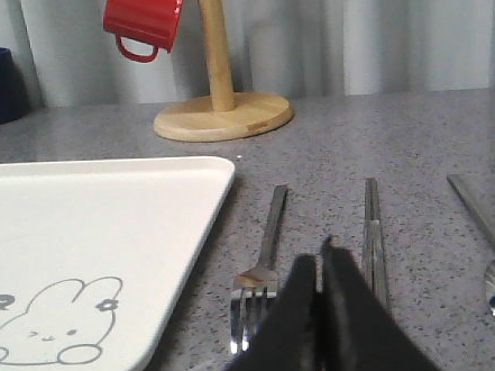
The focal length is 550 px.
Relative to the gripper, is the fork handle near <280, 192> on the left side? Yes
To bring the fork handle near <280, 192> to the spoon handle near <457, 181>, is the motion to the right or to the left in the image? right
